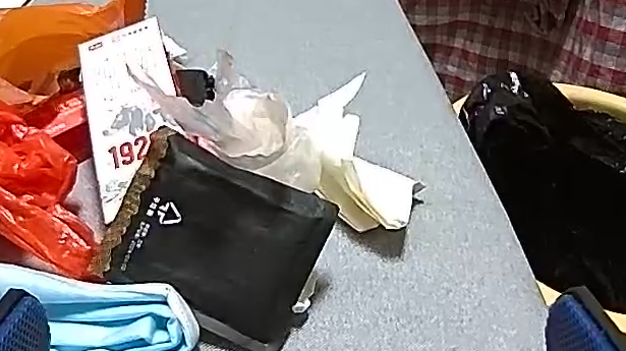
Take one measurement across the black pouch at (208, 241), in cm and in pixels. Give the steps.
Real size ≈ 8.5 cm
Edge pixels: (122, 203), (304, 284)
Size in the image = sqrt((304 - 122)^2 + (284 - 203)^2) = 199 px
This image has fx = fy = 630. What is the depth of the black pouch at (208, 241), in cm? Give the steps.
Depth = focal length * real size / size in the image = 630 * 8.5 / 199 = 26.9 cm
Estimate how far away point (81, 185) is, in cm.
33.8
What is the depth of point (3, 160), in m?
0.267
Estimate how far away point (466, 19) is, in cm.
94.8
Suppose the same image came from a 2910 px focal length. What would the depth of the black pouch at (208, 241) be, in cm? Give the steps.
Depth = focal length * real size / size in the image = 2910 * 8.5 / 199 = 124.3 cm
